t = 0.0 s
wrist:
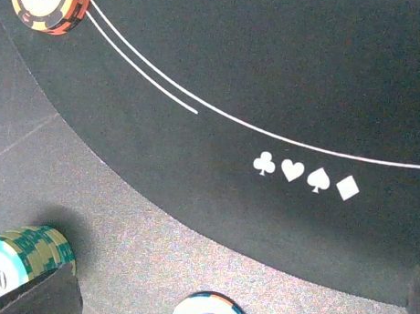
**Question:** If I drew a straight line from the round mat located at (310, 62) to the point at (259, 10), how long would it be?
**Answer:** 0.029 m

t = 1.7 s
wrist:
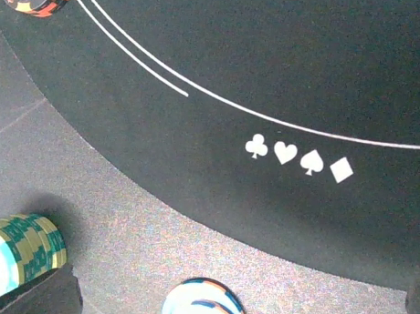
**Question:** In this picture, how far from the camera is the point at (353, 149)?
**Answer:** 0.123 m

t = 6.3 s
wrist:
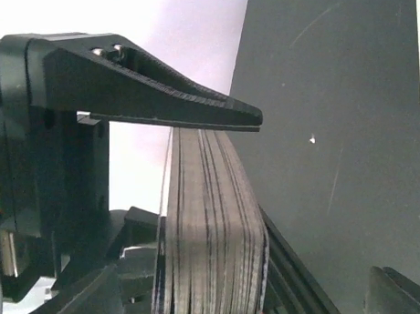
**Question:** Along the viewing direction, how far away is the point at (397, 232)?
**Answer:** 0.228 m

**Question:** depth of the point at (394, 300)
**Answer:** 0.074 m

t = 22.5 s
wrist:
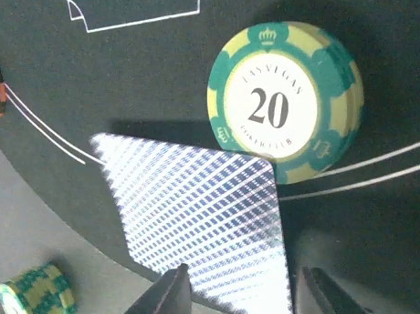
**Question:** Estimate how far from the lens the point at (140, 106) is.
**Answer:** 0.135 m

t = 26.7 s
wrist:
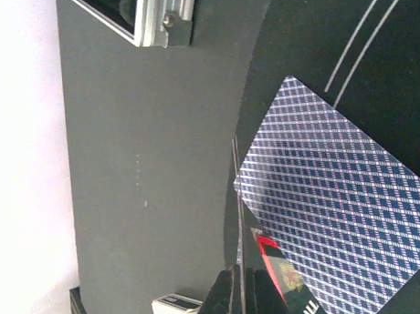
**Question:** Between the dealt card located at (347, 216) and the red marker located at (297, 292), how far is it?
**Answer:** 0.045 m

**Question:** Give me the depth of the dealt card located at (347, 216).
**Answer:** 0.122 m

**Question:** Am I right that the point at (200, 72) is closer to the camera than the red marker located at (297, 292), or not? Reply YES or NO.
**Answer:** NO

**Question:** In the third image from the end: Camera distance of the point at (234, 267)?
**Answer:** 0.079 m

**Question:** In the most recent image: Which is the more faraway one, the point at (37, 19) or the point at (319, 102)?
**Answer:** the point at (37, 19)

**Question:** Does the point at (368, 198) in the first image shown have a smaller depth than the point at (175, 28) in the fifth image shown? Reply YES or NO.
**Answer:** YES

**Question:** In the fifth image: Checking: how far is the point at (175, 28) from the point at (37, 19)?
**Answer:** 0.390 m

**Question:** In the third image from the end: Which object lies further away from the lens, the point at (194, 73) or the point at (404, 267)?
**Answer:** the point at (194, 73)

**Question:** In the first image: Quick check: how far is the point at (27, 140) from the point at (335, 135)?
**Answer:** 0.157 m

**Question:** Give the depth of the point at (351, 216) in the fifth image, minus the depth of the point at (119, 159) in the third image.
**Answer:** -0.520 m

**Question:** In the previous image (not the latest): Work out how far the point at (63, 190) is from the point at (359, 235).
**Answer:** 0.155 m

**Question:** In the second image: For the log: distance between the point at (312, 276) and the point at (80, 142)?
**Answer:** 0.120 m

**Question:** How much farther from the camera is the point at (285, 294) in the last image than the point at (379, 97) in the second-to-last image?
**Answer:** 0.073 m

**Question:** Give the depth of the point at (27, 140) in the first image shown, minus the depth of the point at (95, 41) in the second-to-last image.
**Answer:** 0.053 m

